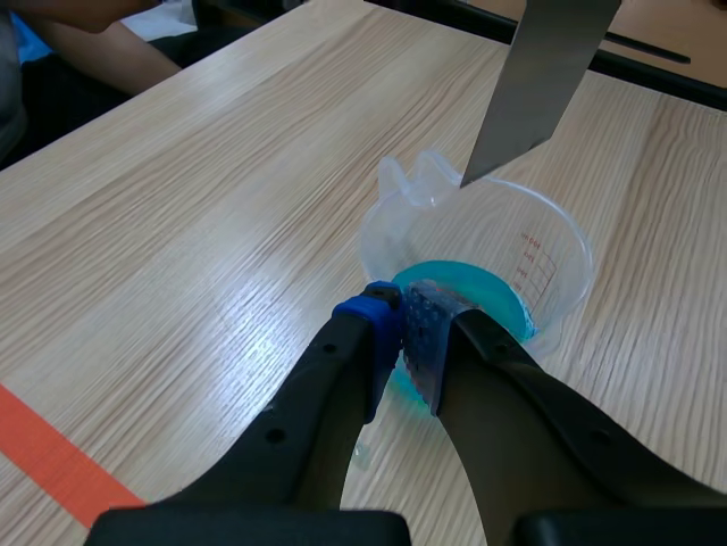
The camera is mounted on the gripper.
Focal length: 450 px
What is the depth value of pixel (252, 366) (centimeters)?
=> 23.9
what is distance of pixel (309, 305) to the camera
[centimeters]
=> 26.4
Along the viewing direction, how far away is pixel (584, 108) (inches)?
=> 16.2
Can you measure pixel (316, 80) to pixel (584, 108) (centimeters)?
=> 25.1
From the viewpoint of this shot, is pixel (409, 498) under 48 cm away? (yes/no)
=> yes
